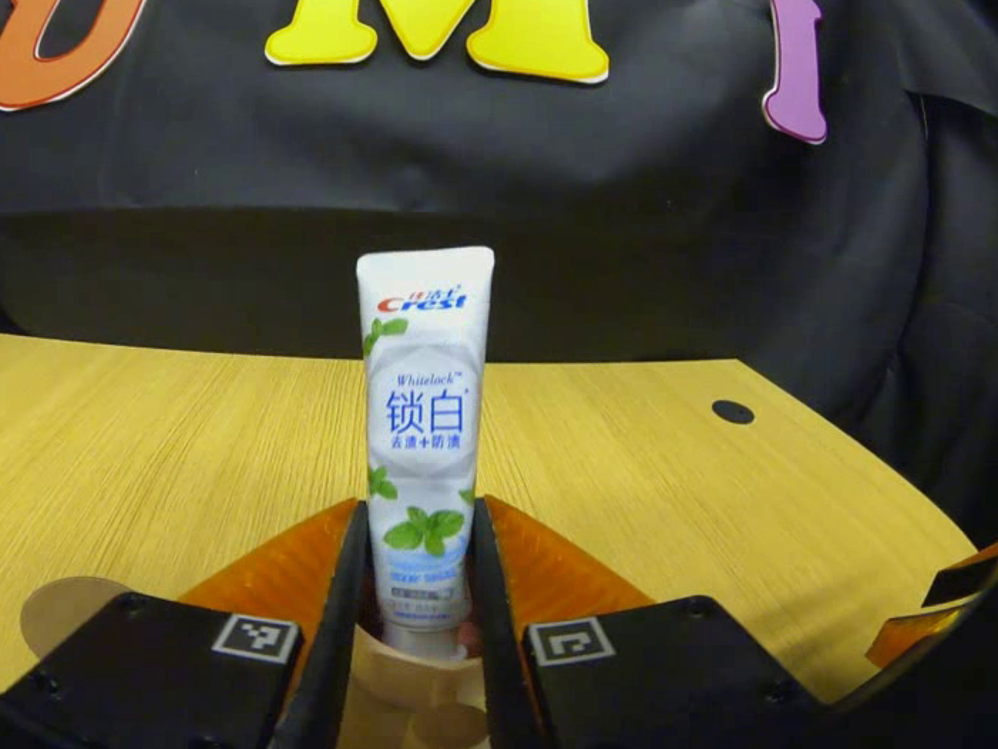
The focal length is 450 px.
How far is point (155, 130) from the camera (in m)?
0.382
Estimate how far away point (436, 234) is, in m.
0.466
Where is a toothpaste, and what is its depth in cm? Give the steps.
Position in the image: (422, 288)
Edge pixels: (368, 453), (476, 453)
Span in the image = 476 - 368 = 108 px
Real span ≈ 2.9 cm
Depth = focal length · real span / span in the image = 450 · 2.9 / 108 = 12.1 cm
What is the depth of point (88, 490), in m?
0.243
